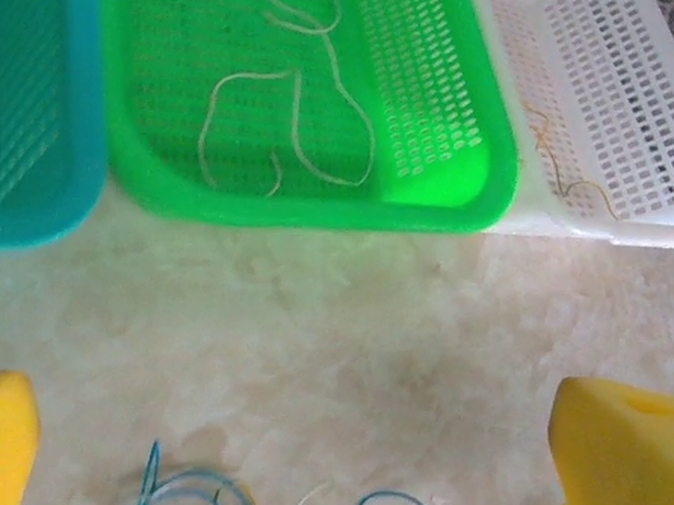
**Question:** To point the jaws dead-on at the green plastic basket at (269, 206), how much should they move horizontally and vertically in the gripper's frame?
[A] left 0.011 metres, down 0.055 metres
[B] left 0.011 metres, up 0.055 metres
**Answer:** A

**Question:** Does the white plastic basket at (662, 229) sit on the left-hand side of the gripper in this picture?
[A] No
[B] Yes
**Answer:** A

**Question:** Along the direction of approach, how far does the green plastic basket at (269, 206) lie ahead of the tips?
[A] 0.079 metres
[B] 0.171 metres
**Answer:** B

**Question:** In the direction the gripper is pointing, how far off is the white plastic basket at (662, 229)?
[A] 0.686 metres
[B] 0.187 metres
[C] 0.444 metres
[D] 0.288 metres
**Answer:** D

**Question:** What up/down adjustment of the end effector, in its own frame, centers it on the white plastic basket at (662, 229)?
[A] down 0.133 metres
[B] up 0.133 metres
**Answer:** A

